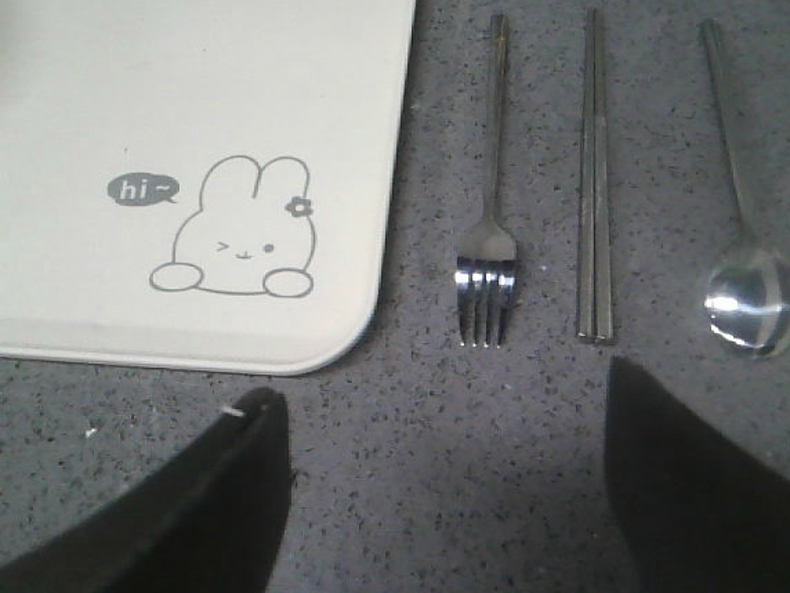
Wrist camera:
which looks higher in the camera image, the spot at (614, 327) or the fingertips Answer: the spot at (614, 327)
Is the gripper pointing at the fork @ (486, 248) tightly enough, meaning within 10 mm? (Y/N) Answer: N
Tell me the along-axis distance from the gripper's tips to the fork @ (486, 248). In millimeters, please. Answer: 170 mm
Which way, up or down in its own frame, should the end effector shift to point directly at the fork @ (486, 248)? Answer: down
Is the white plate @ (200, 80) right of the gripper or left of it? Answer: left
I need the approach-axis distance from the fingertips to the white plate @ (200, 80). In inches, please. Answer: 9.7 in
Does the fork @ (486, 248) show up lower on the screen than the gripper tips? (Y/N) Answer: N
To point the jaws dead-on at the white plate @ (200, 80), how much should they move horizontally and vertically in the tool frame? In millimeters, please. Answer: left: 122 mm, up: 28 mm
